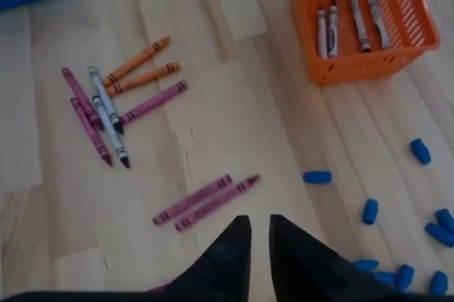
Operator: If the gripper ignored the item closer to the image's top edge, which of the magenta crayon at (232,192) or the purple crayon at (164,96) would it pick?
A: the purple crayon B: the magenta crayon
Robot: B
Operator: Which of the gripper's sides, left or right, faces the purple crayon at (164,96) from the wrist camera's view?
A: right B: left
Robot: B
